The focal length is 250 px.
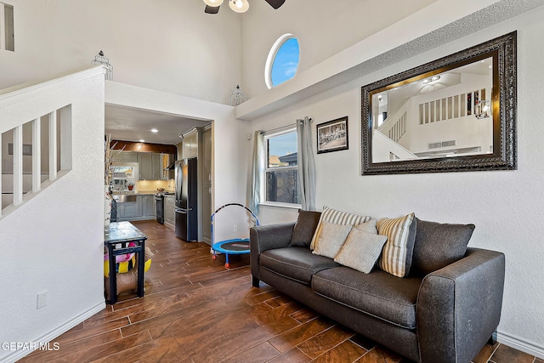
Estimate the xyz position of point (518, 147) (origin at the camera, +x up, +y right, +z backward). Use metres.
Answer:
(0.26, 1.87, -1.92)

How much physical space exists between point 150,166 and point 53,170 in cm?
768

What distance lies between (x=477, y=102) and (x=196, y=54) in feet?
14.4

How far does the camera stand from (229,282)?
3238mm

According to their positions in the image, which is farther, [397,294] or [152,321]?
[152,321]

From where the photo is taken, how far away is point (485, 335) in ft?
5.67

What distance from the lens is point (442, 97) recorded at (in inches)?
91.0

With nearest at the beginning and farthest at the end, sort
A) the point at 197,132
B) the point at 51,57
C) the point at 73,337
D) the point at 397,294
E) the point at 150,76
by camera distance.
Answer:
the point at 397,294 < the point at 73,337 < the point at 51,57 < the point at 150,76 < the point at 197,132

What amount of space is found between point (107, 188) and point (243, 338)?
2674 millimetres

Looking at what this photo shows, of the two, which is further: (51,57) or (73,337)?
(51,57)

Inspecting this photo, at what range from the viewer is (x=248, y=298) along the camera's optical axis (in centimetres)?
278

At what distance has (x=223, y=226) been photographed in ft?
15.5

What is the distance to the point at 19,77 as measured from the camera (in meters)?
3.26

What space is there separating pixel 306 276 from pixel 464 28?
2.47 metres

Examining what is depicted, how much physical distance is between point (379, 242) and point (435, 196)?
0.71 metres

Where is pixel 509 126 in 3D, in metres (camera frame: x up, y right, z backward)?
(0.42, 1.82, -1.95)

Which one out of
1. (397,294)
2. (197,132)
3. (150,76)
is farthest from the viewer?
(197,132)

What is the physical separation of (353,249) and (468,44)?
79.8 inches

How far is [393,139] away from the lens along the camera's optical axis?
268 centimetres

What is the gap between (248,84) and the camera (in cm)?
507

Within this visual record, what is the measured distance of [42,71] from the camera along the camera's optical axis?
344 centimetres

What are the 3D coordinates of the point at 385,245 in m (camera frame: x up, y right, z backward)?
(-0.57, 1.01, -2.26)

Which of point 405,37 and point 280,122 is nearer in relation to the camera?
point 405,37
